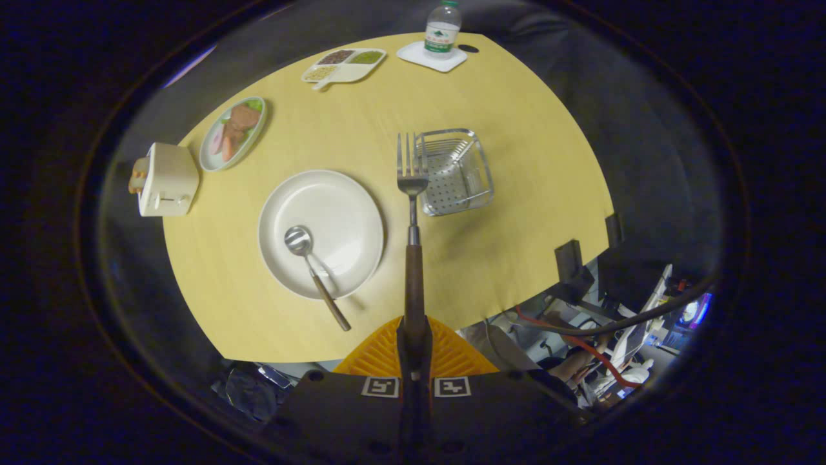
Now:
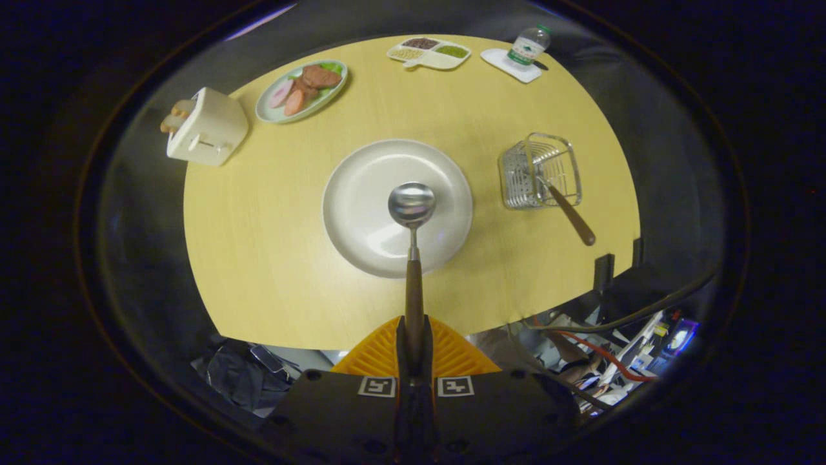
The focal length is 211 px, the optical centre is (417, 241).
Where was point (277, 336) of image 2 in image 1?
[264, 353]
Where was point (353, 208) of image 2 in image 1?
[287, 240]
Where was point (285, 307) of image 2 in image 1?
[261, 329]
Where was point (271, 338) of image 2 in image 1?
[261, 356]
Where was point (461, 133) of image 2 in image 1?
[373, 146]
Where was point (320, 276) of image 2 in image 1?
[278, 300]
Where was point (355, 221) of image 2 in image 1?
[291, 251]
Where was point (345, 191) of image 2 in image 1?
[278, 225]
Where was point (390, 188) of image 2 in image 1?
[312, 216]
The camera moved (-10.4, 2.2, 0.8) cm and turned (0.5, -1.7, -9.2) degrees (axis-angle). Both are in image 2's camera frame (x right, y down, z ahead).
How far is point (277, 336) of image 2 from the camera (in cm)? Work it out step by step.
In image 1: (264, 353)
Lens distortion: too large to triangulate
Depth by eye ~ 31.4 cm
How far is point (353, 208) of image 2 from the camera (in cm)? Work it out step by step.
In image 1: (287, 240)
Lens distortion: too large to triangulate
Depth by eye ~ 29.1 cm
